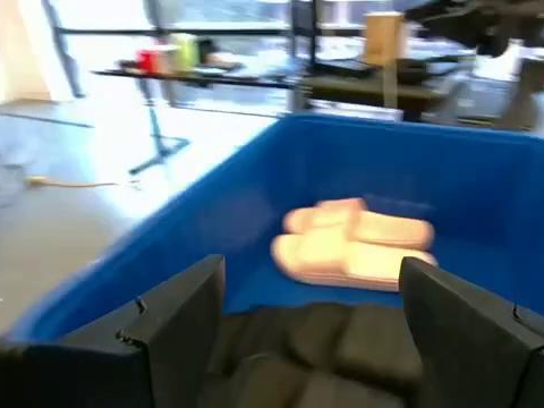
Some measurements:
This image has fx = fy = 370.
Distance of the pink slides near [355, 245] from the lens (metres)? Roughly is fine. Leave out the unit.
0.60
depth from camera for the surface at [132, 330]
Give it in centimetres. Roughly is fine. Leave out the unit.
6
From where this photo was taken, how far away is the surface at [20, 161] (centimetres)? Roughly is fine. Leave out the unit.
329
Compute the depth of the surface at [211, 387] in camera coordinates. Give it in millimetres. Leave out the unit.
357
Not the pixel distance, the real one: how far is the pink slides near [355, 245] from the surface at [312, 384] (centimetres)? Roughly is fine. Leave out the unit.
29
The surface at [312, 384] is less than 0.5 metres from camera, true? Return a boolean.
True
